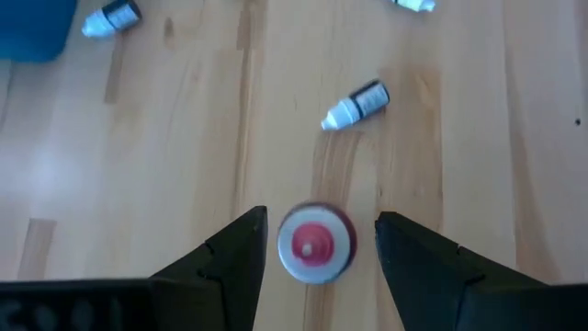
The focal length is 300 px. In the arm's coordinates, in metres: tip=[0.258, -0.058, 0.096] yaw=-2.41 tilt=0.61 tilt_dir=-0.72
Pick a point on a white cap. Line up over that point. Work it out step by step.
White cap: at (315, 241)
Where the gripper would land: (323, 220)
Gap right in the picture ≈ -0.002 m
Gap up in the picture ≈ -0.007 m
Picture right, in the arm's axes = (cos(yaw), sin(yaw)) = (cos(-2.41), sin(-2.41)) = (-0.744, -0.668)
Picture up, in the arm's axes = (-sin(yaw), cos(yaw)) = (0.668, -0.744)
Move = gap right × picture right + gap up × picture up = -0.002 × (-0.744, -0.668) + (-0.007) × (0.668, -0.744) = (-0.003, 0.007) m
Goal = tip + move = (0.258, -0.058) + (-0.003, 0.007) = (0.255, -0.051) m
Distance to move = √((-0.003)² + 0.007²) = 0.008 m
Lined up before the move (within 0.02 m)? 0.008 < 0.02, so yes
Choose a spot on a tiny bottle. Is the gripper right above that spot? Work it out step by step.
Tiny bottle: at (356, 104)
Where the gripper would land: (323, 220)
Gap right in the picture ≈ 0.024 m
Gap up in the picture ≈ 0.082 m
Picture right, in the arm's axes = (cos(yaw), sin(yaw)) = (cos(-2.41), sin(-2.41)) = (-0.744, -0.668)
Picture up, in the arm's axes = (-sin(yaw), cos(yaw)) = (0.668, -0.744)
Move = gap right × picture right + gap up × picture up = 0.024 × (-0.744, -0.668) + 0.082 × (0.668, -0.744) = (0.037, -0.077) m
Goal = tip + move = (0.258, -0.058) + (0.037, -0.077) = (0.295, -0.135) m
Distance to move = √(0.037² + (-0.077)²) = 0.085 m
Lined up (within 0.02 m)? 0.085 ≥ 0.02, so no
